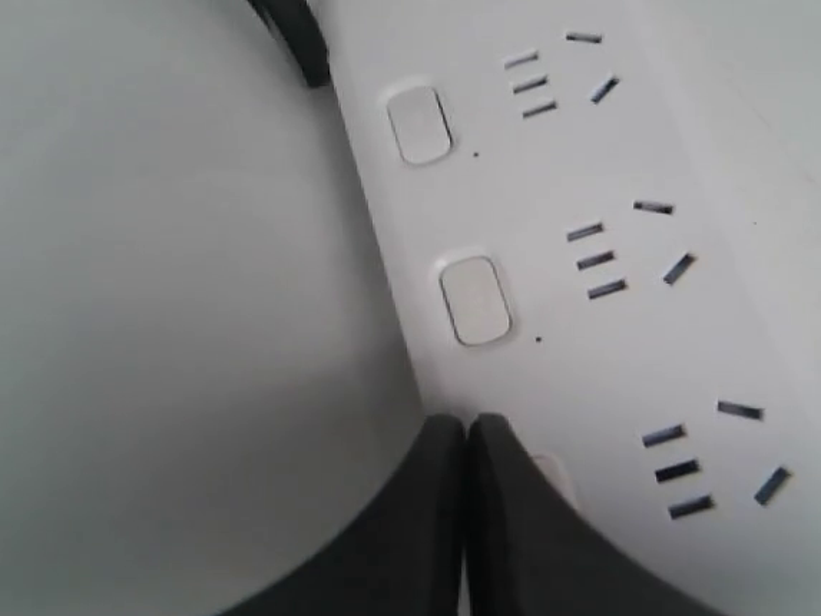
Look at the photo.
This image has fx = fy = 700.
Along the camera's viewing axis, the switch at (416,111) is 6 inches out.
